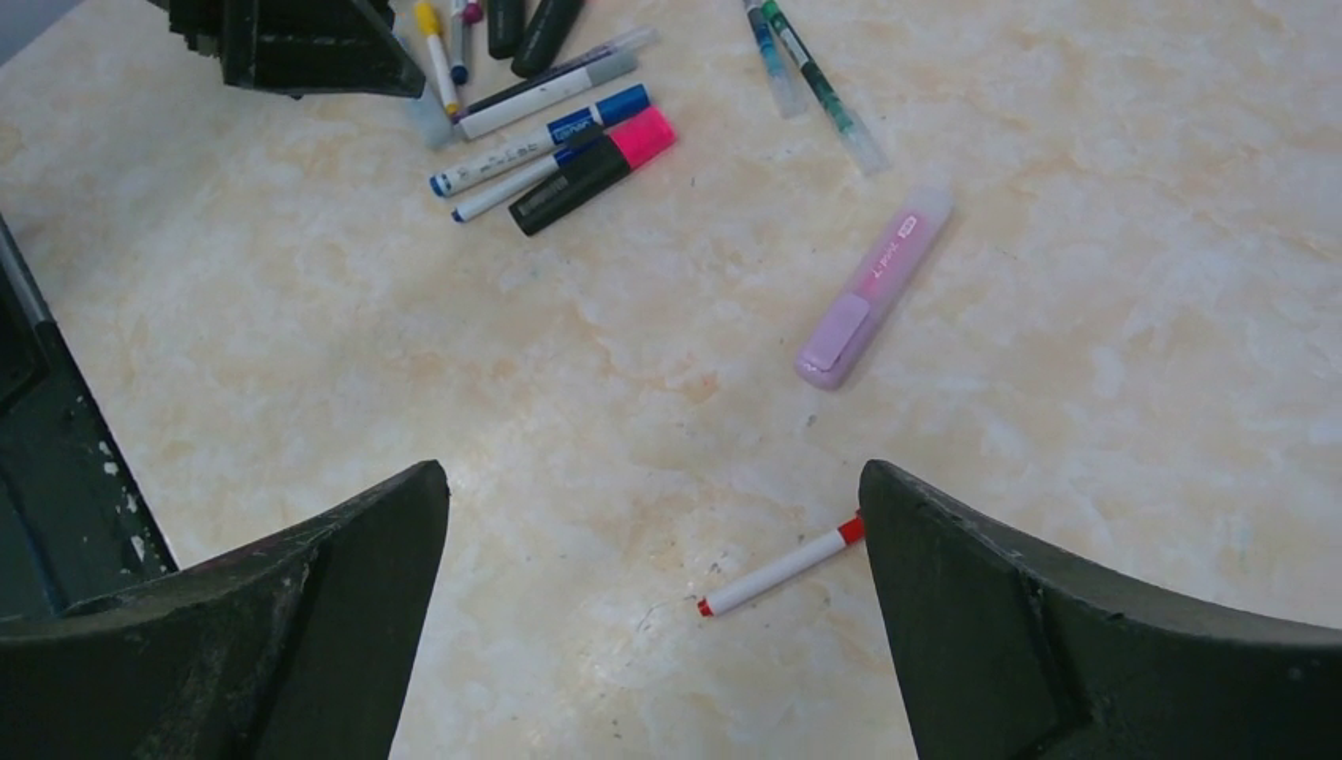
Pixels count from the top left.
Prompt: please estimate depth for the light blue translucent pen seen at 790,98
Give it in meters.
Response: Approximately 0.396 m.

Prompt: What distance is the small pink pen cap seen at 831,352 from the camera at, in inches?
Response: Approximately 12.7 in.

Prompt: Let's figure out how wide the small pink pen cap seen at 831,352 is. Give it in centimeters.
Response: Approximately 2.5 cm.

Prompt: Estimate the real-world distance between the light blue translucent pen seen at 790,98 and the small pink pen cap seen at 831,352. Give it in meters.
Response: Approximately 0.167 m.

